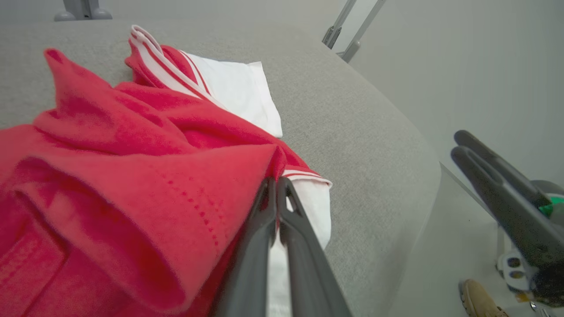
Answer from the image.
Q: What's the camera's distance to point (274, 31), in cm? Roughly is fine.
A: 48 centimetres, roughly.
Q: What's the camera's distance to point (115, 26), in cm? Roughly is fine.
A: 25 centimetres, roughly.
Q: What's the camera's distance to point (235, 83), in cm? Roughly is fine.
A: 28 centimetres, roughly.
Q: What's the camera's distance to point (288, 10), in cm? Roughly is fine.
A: 82 centimetres, roughly.
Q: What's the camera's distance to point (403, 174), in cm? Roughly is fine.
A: 35 centimetres, roughly.
